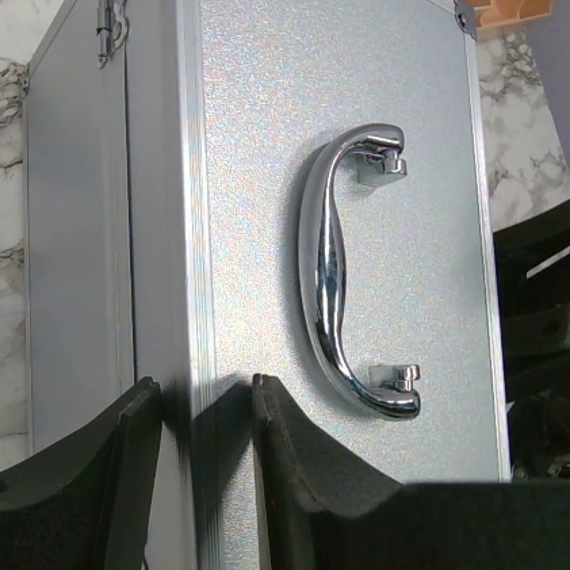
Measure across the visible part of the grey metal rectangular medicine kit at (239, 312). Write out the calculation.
Real size ≈ 21.1 cm
Edge pixels: (28, 318), (496, 305)
Size in the image = √((496 - 28)² + (318 - 305)²) = 468 px
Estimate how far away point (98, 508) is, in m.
0.074
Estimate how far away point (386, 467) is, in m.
0.177
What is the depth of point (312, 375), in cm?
16.0
